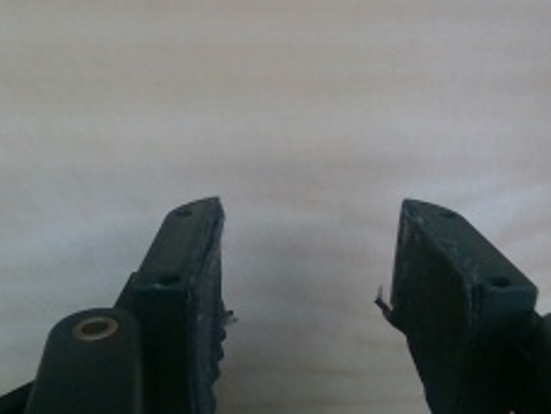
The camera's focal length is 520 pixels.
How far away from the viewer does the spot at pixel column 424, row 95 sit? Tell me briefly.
Its depth is about 18.0 cm.
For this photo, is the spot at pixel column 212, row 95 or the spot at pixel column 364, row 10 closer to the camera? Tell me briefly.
The spot at pixel column 212, row 95, it seems.
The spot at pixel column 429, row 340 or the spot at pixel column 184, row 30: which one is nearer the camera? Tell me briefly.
the spot at pixel column 429, row 340
